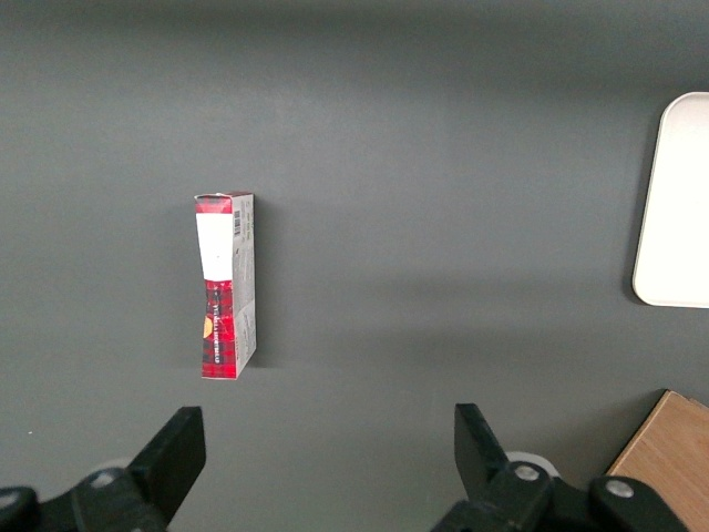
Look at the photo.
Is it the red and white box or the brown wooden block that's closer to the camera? red and white box
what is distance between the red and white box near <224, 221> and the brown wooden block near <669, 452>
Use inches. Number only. 23.4
